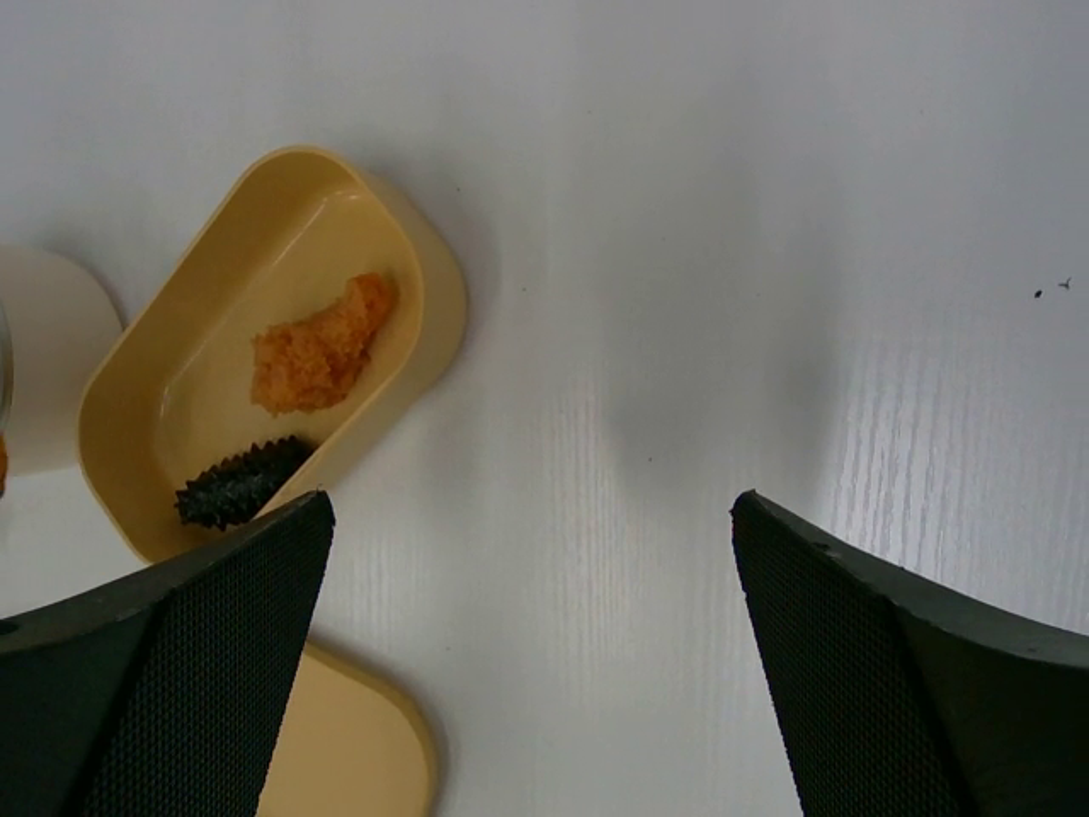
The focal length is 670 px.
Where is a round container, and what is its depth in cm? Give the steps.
Pixel: (58, 319)
Edge pixels: (60, 257), (60, 467)
Size in pixels = 467 - 257 = 210 px
Actual size ≈ 10.3 cm
Depth = focal length · actual size / size in pixels = 670 · 10.3 / 210 = 32.9 cm
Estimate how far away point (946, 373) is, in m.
0.217
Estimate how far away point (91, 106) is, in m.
0.331
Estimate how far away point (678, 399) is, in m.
0.246
